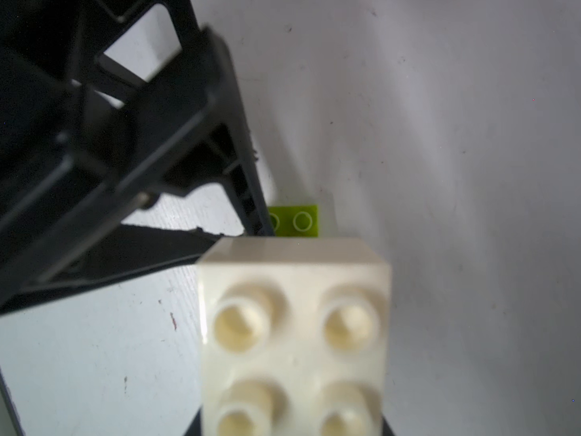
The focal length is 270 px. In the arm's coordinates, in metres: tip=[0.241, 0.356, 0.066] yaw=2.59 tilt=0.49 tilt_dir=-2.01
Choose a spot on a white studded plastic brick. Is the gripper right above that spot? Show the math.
White studded plastic brick: pixel (294, 354)
Going straight down, the gripper lands at: (290, 316)
Error right in the image ≈ 0.005 m
Error up in the image ≈ 0.023 m, ignoring height (the point only appears below the landing spot because of the viewpoint)
Image right, in the arm's axes = (cos(yaw), sin(yaw)) = (cos(2.59), sin(2.59)) = (-0.852, 0.524)
Image up, in the arm's axes = (-sin(yaw), cos(yaw)) = (-0.524, -0.852)
Move = error right × image right + error up × image up = 0.005 × (-0.852, 0.524) + 0.023 × (-0.524, -0.852) = (-0.016, -0.017) m
New position = tip + move = (0.241, 0.356) + (-0.016, -0.017) = (0.225, 0.339) m
Length of the move = √((-0.016)² + (-0.017)²) = 0.023 m
Lined up (within 0.02 m)? 0.023 ≥ 0.02, so no
